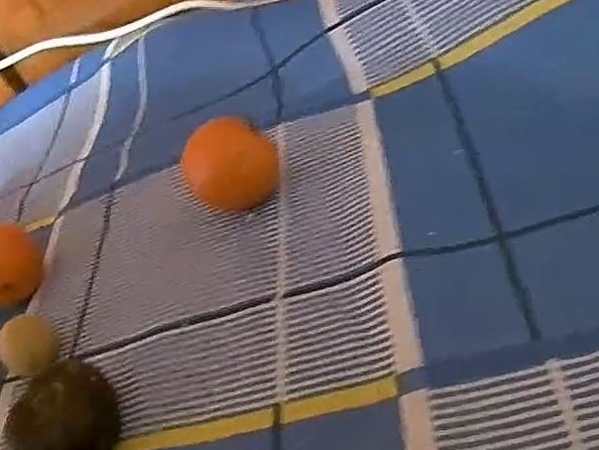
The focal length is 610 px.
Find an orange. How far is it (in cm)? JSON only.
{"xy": [228, 163], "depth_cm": 22.4}
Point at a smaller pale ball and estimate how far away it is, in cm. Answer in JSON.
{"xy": [24, 342], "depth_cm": 21.8}
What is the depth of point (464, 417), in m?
0.15
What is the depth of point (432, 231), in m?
0.20
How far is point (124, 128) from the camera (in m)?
0.34
